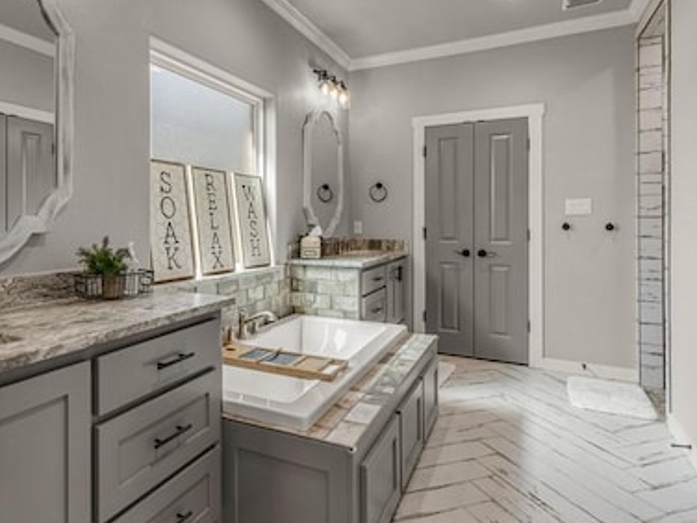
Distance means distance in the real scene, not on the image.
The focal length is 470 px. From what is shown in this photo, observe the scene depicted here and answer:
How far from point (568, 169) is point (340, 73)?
7.22 ft

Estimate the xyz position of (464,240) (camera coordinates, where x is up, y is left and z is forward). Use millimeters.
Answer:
(220, -1022, 4277)

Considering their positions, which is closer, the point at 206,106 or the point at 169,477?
the point at 169,477

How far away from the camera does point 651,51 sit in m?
3.55

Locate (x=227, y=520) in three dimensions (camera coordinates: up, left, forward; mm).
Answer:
(-970, 473, 1854)

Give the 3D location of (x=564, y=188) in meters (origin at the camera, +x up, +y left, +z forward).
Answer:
(0.62, -1.74, 3.89)

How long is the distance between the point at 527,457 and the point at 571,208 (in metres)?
2.10

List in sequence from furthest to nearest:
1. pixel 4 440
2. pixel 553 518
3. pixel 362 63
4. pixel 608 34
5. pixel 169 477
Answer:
pixel 362 63, pixel 608 34, pixel 553 518, pixel 169 477, pixel 4 440

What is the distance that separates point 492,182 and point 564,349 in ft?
4.90

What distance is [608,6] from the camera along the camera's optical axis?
11.4 ft

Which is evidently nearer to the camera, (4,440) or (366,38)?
(4,440)

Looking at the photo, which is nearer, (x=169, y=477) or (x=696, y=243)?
(x=169, y=477)

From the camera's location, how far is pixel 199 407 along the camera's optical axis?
1.67m

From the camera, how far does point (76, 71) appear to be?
5.72 ft

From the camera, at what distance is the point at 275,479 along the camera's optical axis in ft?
5.75

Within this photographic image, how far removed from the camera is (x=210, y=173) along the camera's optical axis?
274 centimetres

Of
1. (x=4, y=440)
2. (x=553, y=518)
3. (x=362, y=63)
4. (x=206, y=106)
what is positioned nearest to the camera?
(x=4, y=440)

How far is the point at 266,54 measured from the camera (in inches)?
122

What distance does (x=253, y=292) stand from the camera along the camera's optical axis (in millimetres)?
2957

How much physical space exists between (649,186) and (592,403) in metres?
1.64

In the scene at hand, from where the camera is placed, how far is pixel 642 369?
12.2 ft

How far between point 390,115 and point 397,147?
319mm

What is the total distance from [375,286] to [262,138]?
1424 millimetres
